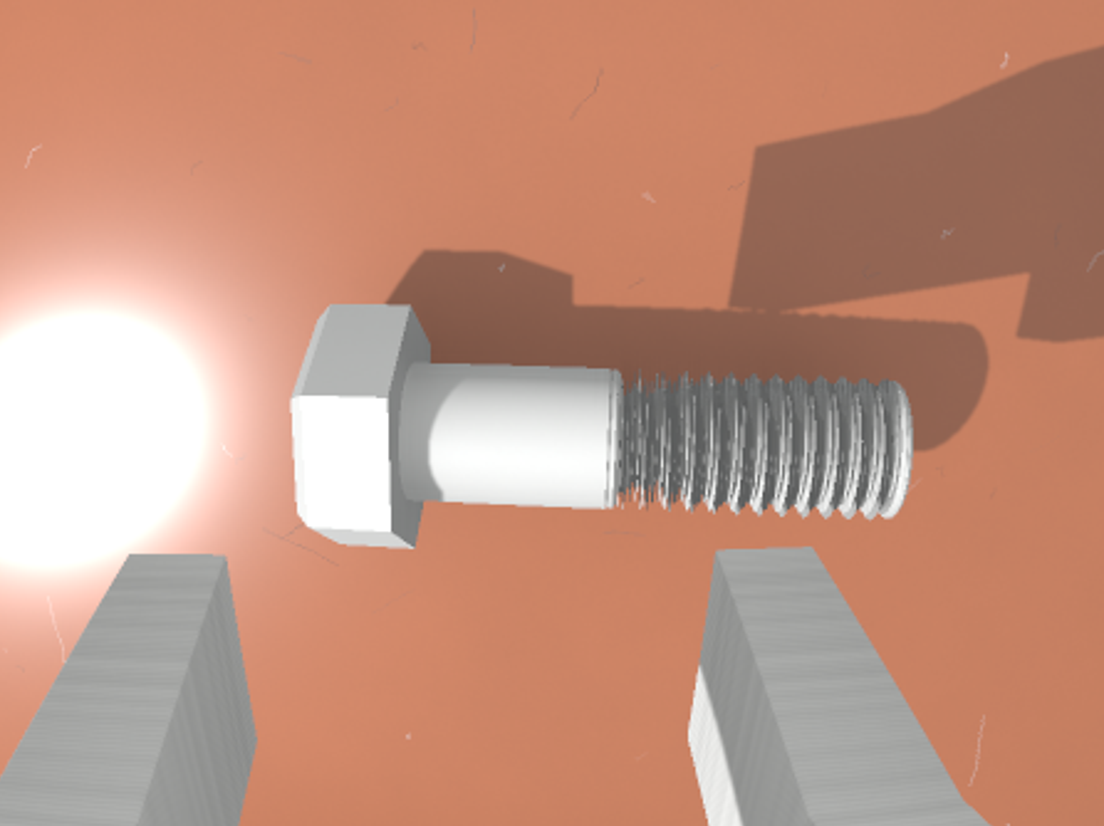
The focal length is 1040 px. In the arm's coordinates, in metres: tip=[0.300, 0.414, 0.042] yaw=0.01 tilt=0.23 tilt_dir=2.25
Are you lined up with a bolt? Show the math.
Bolt: at (570, 436)
Where the gripper would land: (525, 466)
Error right in the picture: about 0.006 m
Error up in the picture: about 0.004 m
Picture right, in the arm's axes = (cos(yaw), sin(yaw)) = (cos(0.01), sin(0.01)) = (1.000, 0.010)
Picture up, in the arm's axes = (-sin(yaw), cos(yaw)) = (-0.010, 1.000)
Move = error right * picture right + error up * picture up = 0.006 * (1.000, 0.010) + 0.004 * (-0.010, 1.000) = (0.006, 0.004) m
Target = tip + move = (0.300, 0.414) + (0.006, 0.004) = (0.306, 0.418) m
Distance to move = sqrt(0.006^2 + 0.004^2) = 0.007 m
Lined up (within 0.02 m)? 0.007 < 0.02, so yes
